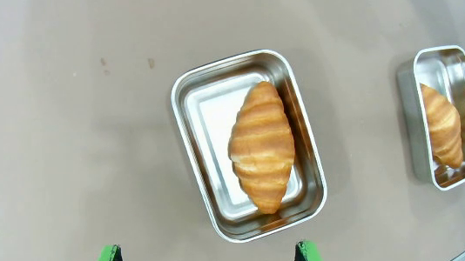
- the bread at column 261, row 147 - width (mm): 68
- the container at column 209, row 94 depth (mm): 356
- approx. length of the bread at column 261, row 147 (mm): 125
